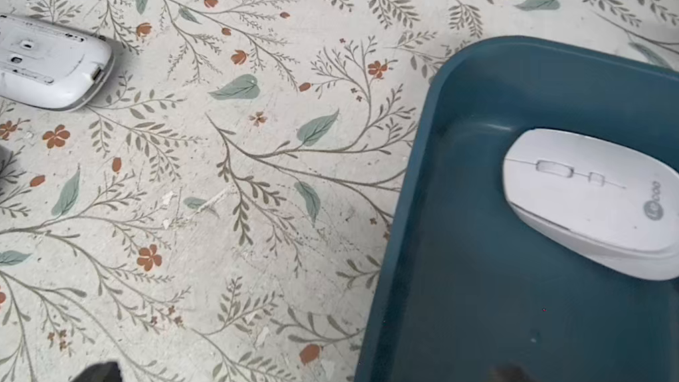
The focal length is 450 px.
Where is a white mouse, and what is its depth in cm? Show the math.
Pixel: (605, 199)
Edge pixels: (579, 253), (628, 148)
Size in pixels = √((628 - 579)² + (253 - 148)²) = 116 px
Physical size ≈ 5.9 cm
Depth = focal length × physical size / size in pixels = 450 × 5.9 / 116 = 22.9 cm
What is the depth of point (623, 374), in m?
0.216
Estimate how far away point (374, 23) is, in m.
0.329
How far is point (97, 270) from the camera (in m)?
0.257
